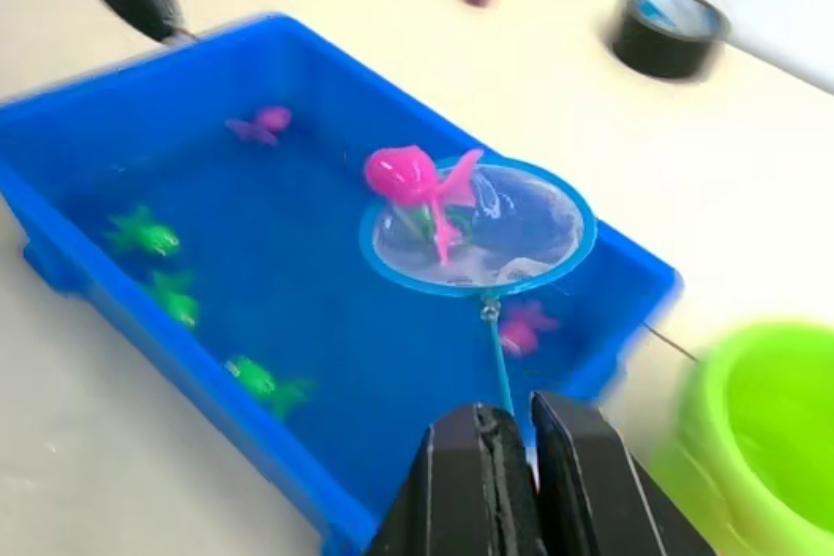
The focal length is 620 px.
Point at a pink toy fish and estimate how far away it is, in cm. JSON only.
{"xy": [270, 122], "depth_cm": 38.2}
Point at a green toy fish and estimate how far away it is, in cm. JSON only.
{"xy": [168, 288], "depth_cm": 30.6}
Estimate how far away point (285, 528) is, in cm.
25.9
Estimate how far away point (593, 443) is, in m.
0.072
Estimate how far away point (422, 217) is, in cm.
21.2
